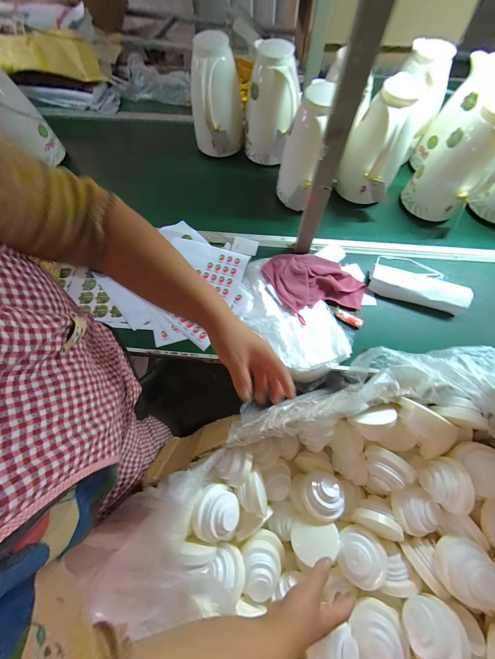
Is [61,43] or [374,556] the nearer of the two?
[374,556]

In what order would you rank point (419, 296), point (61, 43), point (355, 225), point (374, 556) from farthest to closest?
point (61, 43) → point (355, 225) → point (419, 296) → point (374, 556)

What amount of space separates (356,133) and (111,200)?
70.3 centimetres

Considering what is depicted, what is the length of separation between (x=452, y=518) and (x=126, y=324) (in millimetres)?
780

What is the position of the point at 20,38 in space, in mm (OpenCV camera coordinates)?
(-778, -999, 824)

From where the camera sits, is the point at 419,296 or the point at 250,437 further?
the point at 419,296

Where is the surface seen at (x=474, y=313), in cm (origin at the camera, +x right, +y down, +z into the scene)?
(58.8, -4.0, 62.2)

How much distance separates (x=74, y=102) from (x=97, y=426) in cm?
123.9

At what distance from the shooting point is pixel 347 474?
1.724 feet

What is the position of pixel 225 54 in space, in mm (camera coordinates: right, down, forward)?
(-60, -740, 646)

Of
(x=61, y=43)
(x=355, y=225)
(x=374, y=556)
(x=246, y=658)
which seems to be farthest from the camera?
(x=61, y=43)

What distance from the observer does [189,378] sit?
1.202m

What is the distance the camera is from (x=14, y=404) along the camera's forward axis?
0.666 ft

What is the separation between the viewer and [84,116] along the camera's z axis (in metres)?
0.910

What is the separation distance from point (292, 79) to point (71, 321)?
78.1cm

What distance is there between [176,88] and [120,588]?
4.574ft

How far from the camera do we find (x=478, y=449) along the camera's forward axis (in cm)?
44.8

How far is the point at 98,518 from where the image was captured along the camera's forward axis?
0.415 metres

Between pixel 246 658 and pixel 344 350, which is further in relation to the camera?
pixel 344 350

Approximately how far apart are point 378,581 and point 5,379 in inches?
24.47

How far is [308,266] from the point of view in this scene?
0.620m

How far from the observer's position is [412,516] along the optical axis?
1.451 ft

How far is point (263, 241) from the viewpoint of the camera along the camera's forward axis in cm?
68.7
